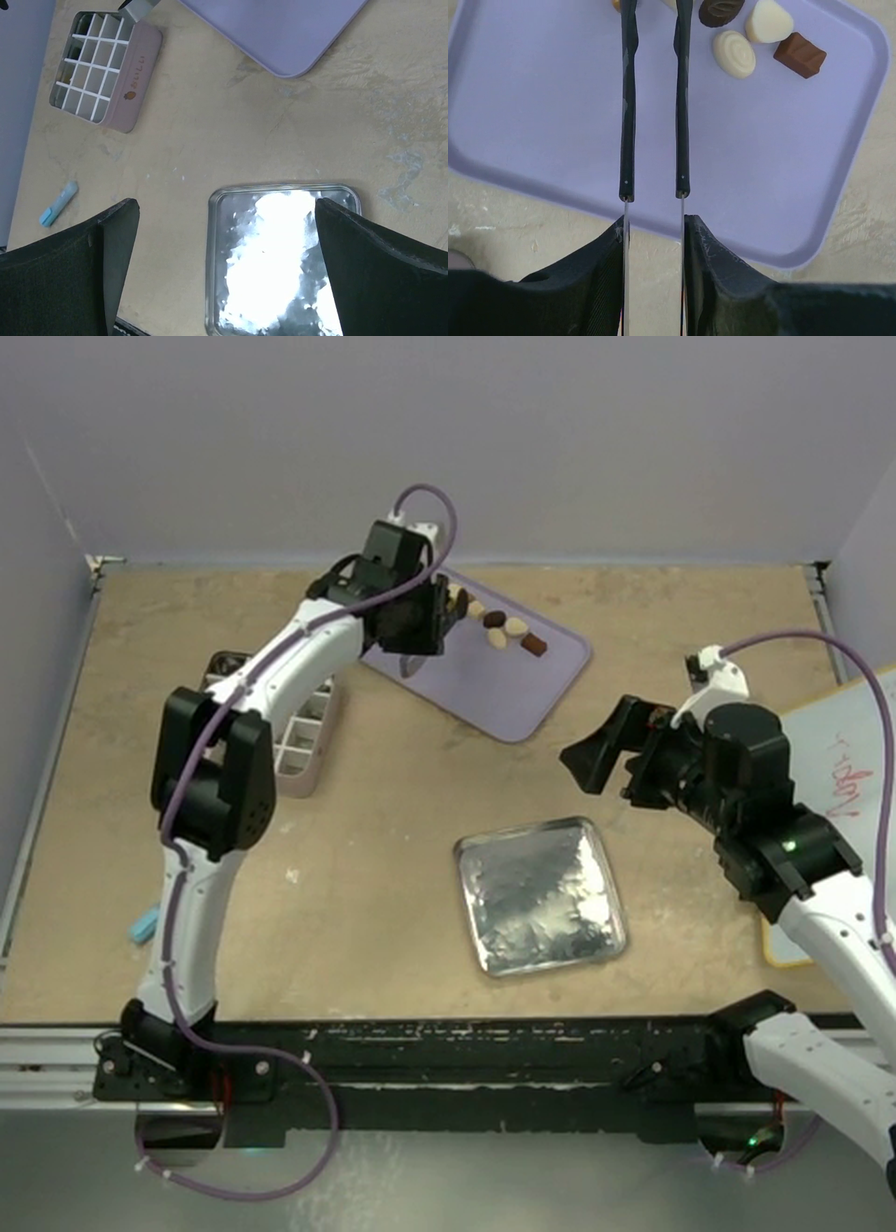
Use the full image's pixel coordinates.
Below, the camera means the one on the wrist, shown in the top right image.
L/R of the white heart located at [769, 21] w.r.t. gripper: Right.
Euclidean distance to the brown square located at [799, 55] from fingertips: 17.3 cm.
the white heart located at [769, 21] distance from viewpoint: 21.8 cm.
